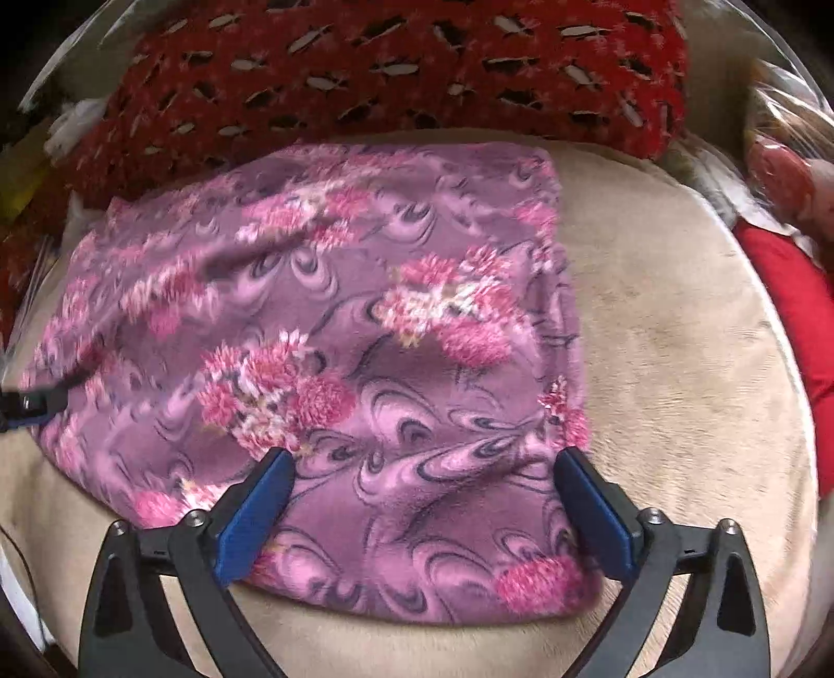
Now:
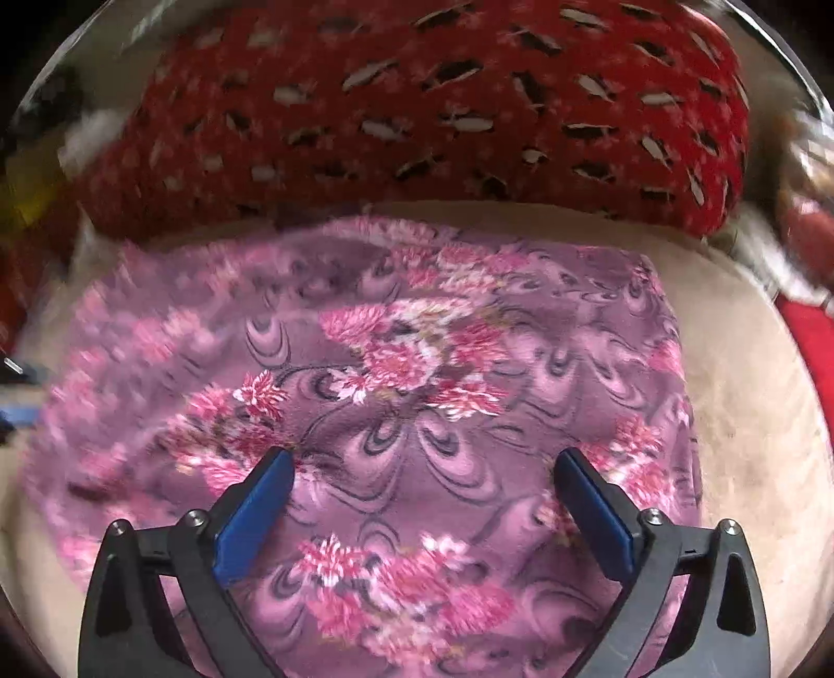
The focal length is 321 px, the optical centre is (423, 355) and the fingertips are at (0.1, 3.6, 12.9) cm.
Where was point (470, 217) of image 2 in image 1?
[390, 141]
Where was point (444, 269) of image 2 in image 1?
[346, 170]
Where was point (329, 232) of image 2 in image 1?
[265, 159]
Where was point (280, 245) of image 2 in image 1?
[229, 174]
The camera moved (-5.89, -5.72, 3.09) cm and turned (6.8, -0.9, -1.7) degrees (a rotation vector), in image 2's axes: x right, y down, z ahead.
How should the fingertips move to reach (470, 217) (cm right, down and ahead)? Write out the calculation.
Match in image 1: (390, 141)
Lens distortion: too large to triangulate
Estimated depth ≈ 23.7 cm
Right of the camera ≈ 3.7 cm
Down from the camera ≈ -10.9 cm
From the fingertips = (right, down, depth) − fingertips = (3.7, -10.9, 23.7) − (0.1, 3.6, 12.9) = (3.6, -14.5, 10.8) cm
Between the fingers? no
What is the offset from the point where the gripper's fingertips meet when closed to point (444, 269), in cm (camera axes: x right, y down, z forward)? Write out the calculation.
Match in image 1: (346, 170)
Lens distortion: too large to triangulate
Estimated depth ≈ 17.2 cm
Right of the camera = (x − centre x) × depth ÷ focal length = (444 − 423) × 17.2 ÷ 321 = 1.1 cm
Down from the camera = (y − centre y) × depth ÷ focal length = (269 − 355) × 17.2 ÷ 321 = -4.6 cm
From the fingertips = (right, down, depth) − fingertips = (1.1, -4.6, 17.2) − (0.1, 3.6, 12.9) = (1.0, -8.2, 4.3) cm
Between the fingers? no
